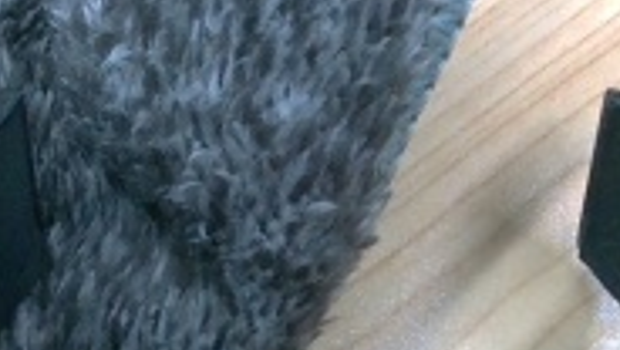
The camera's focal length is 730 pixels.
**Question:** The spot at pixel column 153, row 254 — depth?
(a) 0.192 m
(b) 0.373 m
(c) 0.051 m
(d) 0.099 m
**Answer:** d

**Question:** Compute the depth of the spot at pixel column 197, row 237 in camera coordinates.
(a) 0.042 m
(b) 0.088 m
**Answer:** b

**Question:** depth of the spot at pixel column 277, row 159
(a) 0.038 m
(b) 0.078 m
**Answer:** b

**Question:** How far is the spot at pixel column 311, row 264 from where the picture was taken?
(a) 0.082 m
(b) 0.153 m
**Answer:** a

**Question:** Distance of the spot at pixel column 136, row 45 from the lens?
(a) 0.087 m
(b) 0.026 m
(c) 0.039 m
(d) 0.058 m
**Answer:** a

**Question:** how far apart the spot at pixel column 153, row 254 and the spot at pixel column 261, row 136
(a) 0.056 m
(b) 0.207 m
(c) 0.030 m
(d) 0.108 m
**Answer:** c

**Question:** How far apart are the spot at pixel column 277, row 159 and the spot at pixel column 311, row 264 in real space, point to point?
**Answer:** 0.013 m

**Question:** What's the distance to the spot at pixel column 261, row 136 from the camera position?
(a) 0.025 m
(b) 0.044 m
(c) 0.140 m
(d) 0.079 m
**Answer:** d

